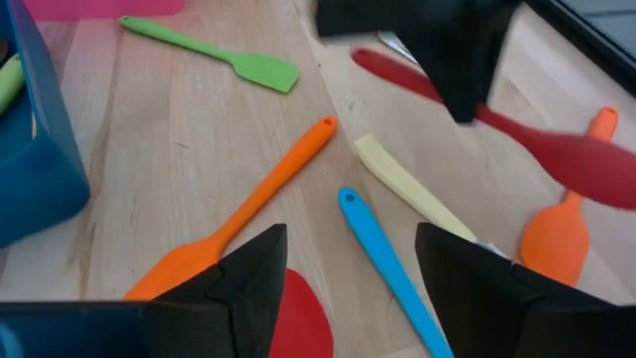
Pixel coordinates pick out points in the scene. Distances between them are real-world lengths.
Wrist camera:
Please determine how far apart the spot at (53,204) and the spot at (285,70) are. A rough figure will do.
8 inches

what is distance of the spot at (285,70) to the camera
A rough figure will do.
12 inches

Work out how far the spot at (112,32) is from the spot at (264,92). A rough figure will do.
7 inches

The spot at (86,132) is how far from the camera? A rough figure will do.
10 inches

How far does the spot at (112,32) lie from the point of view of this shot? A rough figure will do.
13 inches

